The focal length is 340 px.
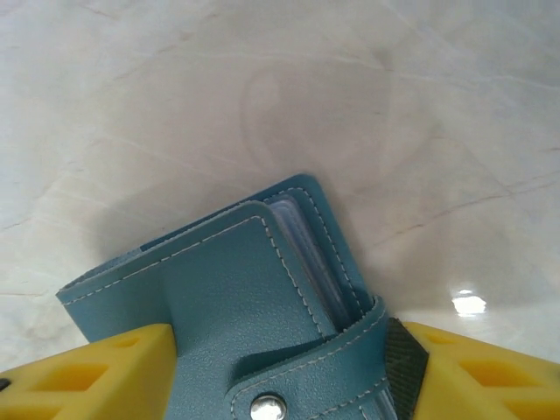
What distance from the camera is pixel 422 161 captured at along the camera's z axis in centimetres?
8.7

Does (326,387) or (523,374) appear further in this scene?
(326,387)

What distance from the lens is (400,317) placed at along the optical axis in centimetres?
10.1

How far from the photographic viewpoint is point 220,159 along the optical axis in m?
0.094

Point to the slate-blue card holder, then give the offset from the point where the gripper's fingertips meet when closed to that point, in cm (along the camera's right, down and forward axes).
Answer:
[236,297], offset (-1.1, -1.3, -0.6)

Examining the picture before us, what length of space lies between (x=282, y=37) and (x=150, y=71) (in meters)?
0.036

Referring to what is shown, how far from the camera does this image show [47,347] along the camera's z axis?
126mm

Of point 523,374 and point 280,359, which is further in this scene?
point 280,359

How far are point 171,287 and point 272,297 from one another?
0.085 ft

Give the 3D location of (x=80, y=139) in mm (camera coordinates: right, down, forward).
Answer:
(-56, -21, 99)

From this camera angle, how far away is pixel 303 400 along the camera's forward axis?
86mm

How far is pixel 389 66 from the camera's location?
0.082 meters

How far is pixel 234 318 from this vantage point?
88 mm

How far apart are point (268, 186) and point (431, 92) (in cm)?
4.7

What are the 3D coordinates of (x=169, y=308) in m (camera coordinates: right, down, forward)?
(-0.028, 0.025, 0.089)

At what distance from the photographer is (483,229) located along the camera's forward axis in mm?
90

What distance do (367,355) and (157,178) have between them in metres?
0.074
